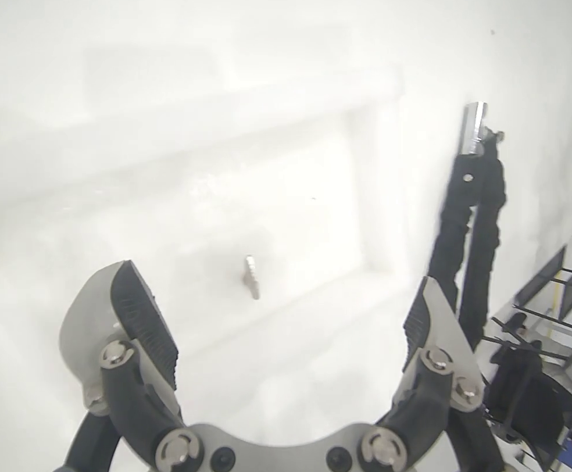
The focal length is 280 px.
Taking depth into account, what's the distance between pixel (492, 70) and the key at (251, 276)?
13.1 inches

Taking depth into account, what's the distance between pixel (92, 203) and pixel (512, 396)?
87.7 inches

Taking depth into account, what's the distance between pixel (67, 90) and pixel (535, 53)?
18.8 inches

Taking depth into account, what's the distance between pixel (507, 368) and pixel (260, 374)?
83.1 inches

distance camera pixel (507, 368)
64.0 inches

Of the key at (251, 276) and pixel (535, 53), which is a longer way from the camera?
Pixel (535, 53)

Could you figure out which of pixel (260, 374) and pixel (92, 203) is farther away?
Pixel (260, 374)

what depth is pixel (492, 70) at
11.6 inches

